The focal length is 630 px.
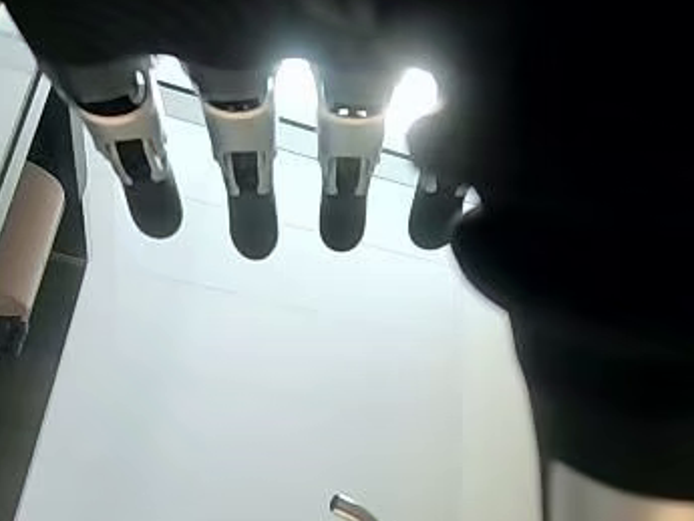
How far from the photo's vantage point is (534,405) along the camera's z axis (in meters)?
0.068

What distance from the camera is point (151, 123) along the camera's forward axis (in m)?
0.141

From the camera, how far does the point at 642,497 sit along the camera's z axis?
0.059 m

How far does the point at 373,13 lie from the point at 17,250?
52.6 centimetres

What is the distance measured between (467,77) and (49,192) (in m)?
0.561

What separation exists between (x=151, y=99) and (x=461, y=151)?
89mm

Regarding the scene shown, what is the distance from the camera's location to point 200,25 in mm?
72

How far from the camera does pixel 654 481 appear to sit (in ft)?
0.189

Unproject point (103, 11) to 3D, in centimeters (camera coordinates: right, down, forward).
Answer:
(-2.5, -2.5, 7.0)

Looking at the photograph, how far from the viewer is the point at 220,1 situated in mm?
68

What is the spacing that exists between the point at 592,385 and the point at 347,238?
0.115 metres

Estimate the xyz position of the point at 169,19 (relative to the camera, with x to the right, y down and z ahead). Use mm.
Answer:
(-19, -25, 71)

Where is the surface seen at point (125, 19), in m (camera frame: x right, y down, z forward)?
(-0.023, -0.025, 0.072)

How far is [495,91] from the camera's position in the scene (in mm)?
56

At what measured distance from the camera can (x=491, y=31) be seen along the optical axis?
0.053 metres

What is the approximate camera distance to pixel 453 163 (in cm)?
6.6
